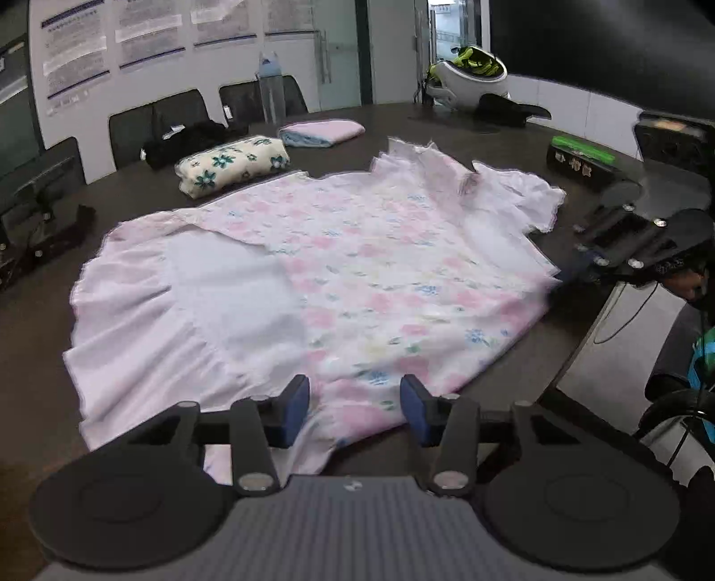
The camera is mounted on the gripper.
1. How far into the scene is the dark table located at 514,393, counting from the camera, in metres?
That's 0.161 m.
2. I wonder if the spot at 489,280 is further away from the camera than the spot at 75,249.
No
3. Depth of the spot at 113,107 from the viewer, in metres?
It's 1.857 m away.
4. What's the range from the camera to the spot at 157,52, in metres?
Estimated at 1.827 m.
5. distance camera the spot at 157,308
In metres, please.
It's 0.214 m away.
6. Which sits in front relative to the camera, the spot at 362,293 or the spot at 217,33?
The spot at 362,293, by the look of it.
